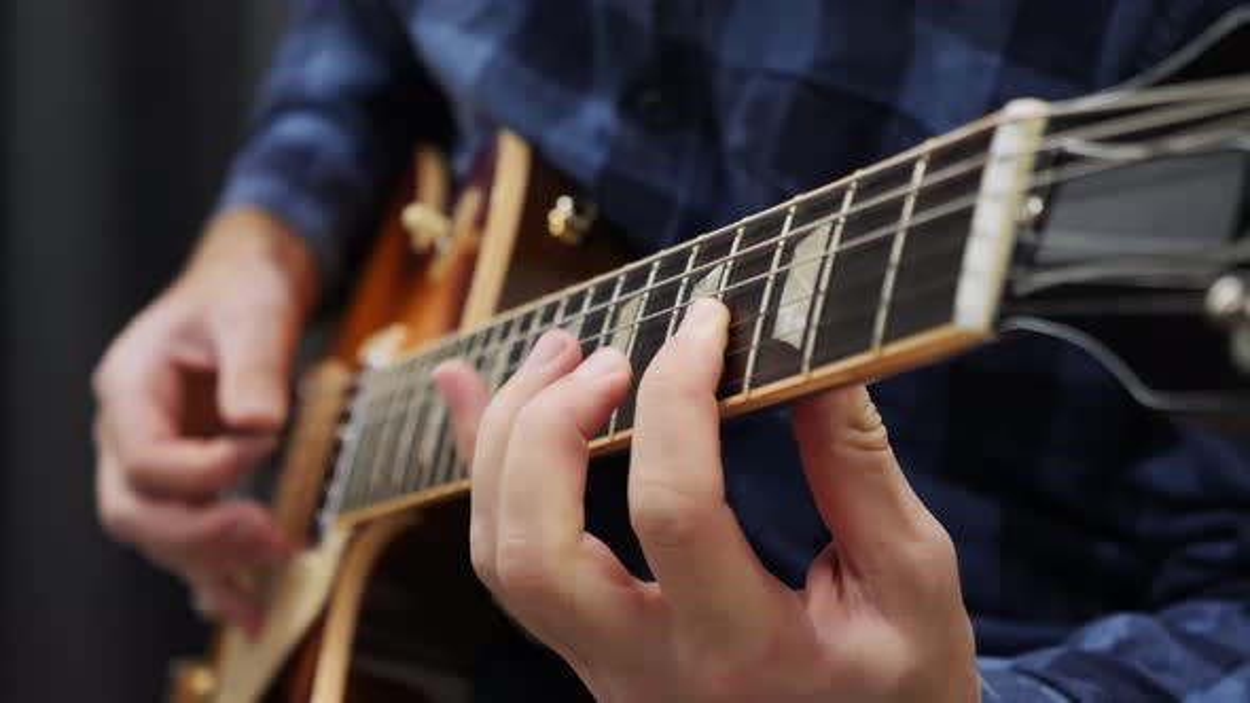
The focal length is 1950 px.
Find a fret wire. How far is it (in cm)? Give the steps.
Location: (897, 253)
Edge pixels: (873, 348), (922, 153)
Size in pixels = sqrt((922 - 873)**2 + (348 - 153)**2) = 201 px
Real size ~ 4.2 cm
Depth = focal length * real size / size in pixels = 1950 * 4.2 / 201 = 40.7 cm
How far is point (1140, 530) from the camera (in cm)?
57.7
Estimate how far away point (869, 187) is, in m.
0.426
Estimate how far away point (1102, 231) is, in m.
0.379
